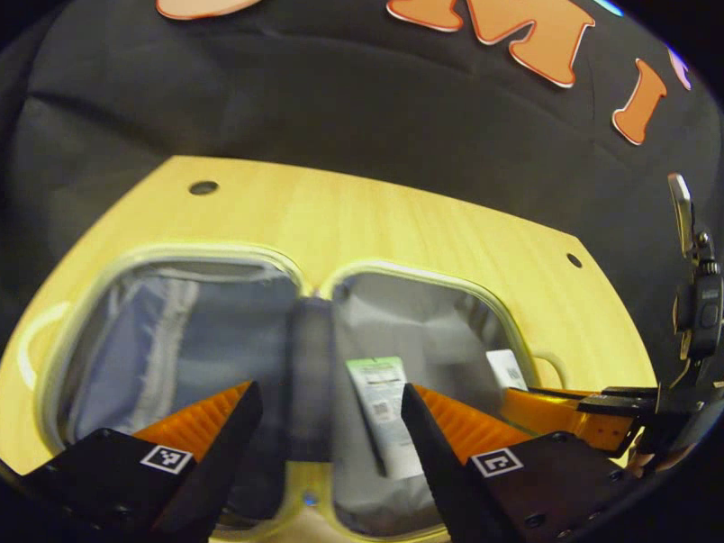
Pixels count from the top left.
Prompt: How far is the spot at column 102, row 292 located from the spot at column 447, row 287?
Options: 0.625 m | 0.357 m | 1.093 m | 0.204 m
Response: 0.357 m

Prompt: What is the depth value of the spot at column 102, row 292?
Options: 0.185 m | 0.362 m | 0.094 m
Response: 0.185 m

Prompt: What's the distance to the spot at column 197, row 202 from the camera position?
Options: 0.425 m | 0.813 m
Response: 0.425 m

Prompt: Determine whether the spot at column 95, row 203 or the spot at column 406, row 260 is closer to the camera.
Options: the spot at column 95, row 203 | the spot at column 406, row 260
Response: the spot at column 406, row 260

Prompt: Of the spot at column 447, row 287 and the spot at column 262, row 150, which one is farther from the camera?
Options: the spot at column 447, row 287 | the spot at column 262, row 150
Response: the spot at column 262, row 150

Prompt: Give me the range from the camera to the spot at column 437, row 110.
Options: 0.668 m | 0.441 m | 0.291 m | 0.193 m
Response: 0.441 m

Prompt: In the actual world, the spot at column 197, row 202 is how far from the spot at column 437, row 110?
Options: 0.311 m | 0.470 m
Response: 0.470 m

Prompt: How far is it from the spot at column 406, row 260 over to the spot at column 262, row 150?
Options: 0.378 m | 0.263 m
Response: 0.378 m

